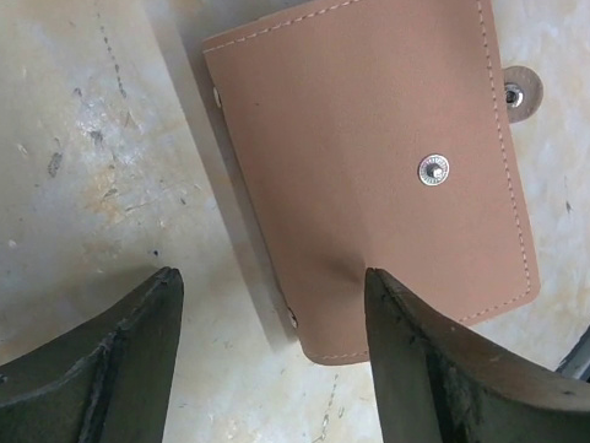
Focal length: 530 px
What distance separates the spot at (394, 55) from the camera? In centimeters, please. 14.2 cm
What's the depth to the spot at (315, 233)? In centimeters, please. 15.7 cm
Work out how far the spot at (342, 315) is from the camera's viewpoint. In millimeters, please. 165 mm
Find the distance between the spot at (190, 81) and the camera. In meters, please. 0.151 m
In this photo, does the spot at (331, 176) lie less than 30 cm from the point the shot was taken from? Yep
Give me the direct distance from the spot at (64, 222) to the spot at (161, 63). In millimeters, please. 51 mm
